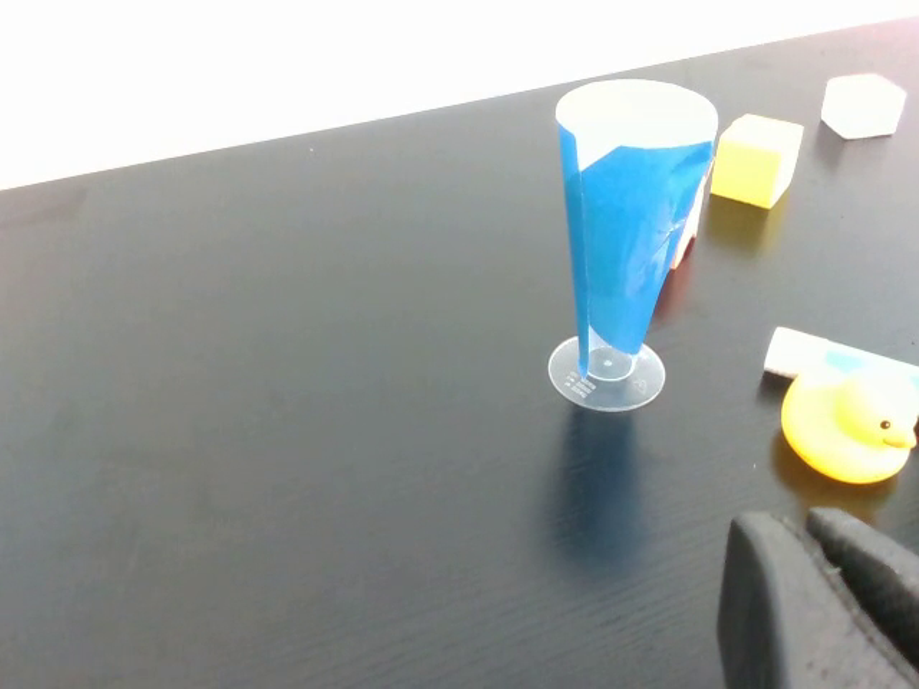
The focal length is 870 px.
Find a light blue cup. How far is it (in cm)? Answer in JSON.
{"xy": [636, 137], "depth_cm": 30.9}
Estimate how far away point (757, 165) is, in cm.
49.7
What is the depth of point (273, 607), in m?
0.305
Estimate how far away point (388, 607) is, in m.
0.304
